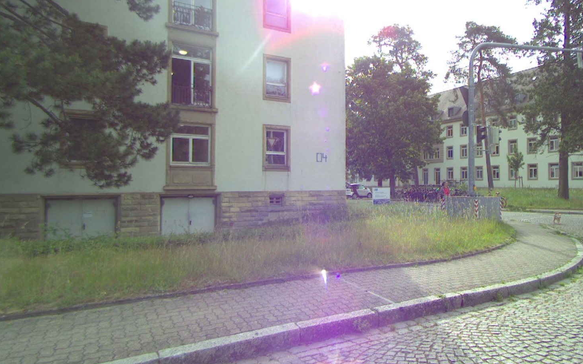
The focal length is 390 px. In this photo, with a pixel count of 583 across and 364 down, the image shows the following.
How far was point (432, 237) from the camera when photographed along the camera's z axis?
8.27m

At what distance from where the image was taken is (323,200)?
69.8 ft

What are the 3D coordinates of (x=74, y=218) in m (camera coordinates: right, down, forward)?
(-8.72, 1.42, 16.89)

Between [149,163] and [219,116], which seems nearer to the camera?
[149,163]

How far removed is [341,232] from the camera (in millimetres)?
8718

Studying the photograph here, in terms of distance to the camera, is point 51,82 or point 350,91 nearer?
point 51,82

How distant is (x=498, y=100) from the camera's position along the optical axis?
46.4 metres

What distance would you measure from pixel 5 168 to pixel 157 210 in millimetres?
5471

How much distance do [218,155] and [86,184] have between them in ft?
17.9

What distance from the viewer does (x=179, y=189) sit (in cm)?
1823

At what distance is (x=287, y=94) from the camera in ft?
66.9

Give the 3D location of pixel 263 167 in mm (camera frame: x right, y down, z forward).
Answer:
(-1364, -714, 19923)

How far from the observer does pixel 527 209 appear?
19.7 m

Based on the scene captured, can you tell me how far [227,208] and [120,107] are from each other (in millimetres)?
7965

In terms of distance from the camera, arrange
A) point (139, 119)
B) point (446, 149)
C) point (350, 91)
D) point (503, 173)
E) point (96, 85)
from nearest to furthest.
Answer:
point (96, 85) < point (139, 119) < point (350, 91) < point (503, 173) < point (446, 149)

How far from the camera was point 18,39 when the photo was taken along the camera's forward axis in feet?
25.2

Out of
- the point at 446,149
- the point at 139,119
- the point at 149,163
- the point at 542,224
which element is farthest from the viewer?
the point at 446,149

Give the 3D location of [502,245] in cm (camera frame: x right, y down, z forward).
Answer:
(493, 143, 882)

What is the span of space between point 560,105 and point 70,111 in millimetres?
26043

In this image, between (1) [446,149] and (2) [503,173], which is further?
(1) [446,149]

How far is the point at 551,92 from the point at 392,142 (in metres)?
12.6

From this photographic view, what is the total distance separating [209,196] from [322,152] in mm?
6387

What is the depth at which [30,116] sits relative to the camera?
52.2 feet
